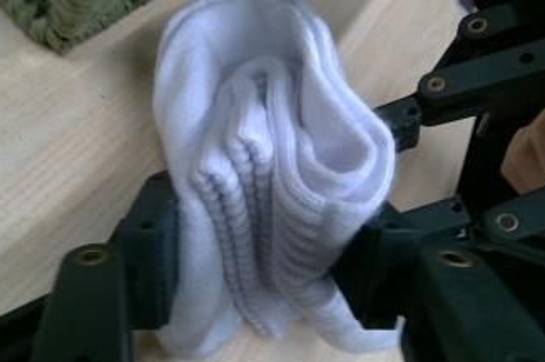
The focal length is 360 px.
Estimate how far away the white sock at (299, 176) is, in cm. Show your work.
Physical size ≈ 4.8 cm
Edge pixels: (172, 179), (391, 174)
Size in the image = √((391 - 172)² + (179 - 174)²) = 219 px
Distance = focal length × physical size / size in the image = 360 × 4.8 / 219 = 7.9 cm
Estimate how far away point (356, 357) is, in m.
0.14
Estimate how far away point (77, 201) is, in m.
0.10
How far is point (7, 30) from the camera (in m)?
0.09
